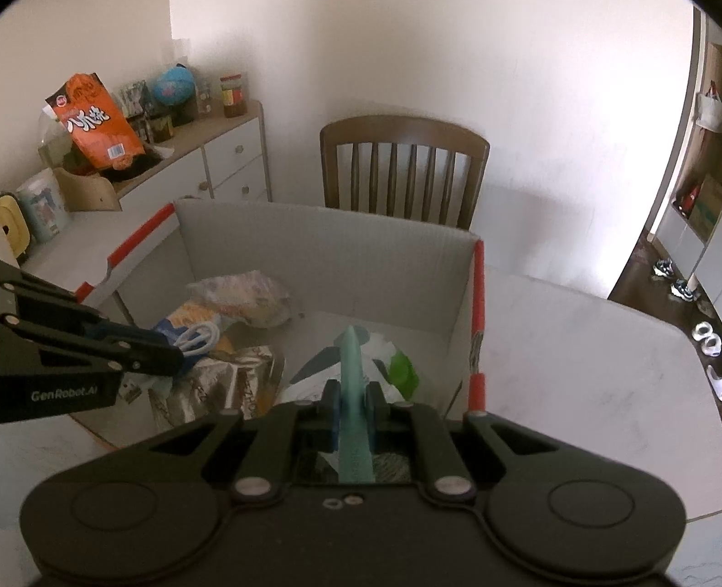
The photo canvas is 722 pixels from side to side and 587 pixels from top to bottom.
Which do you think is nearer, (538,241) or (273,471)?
(273,471)

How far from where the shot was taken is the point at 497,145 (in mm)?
852

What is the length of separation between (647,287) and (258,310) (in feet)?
7.825

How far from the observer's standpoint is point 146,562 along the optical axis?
29 mm

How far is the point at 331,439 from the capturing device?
0.092 meters

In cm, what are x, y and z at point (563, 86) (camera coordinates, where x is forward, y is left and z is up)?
(67.0, -54.5, 56.6)

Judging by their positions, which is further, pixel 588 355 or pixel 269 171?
pixel 269 171

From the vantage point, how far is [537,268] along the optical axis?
1.072 metres

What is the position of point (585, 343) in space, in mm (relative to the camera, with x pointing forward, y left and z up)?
(303, -241, -51)

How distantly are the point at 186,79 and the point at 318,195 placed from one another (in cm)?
61.4

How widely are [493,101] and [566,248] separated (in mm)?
541

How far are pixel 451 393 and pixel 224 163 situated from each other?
86.8 centimetres

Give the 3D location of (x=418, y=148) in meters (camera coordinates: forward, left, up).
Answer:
(0.893, -0.162, 0.413)

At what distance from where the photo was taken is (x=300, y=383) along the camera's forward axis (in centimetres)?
19.2

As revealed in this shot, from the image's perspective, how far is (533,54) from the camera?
0.639 meters

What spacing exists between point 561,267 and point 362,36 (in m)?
0.969

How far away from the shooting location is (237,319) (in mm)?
258

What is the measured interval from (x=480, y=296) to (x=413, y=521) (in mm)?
166

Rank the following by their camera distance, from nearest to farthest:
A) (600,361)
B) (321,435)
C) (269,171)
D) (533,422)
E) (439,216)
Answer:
1. (321,435)
2. (533,422)
3. (600,361)
4. (439,216)
5. (269,171)

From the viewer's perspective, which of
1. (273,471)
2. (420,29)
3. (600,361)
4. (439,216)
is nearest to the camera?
(273,471)

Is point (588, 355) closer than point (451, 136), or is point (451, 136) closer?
point (588, 355)

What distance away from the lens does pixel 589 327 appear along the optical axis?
321mm

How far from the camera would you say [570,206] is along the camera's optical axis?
89.2 cm
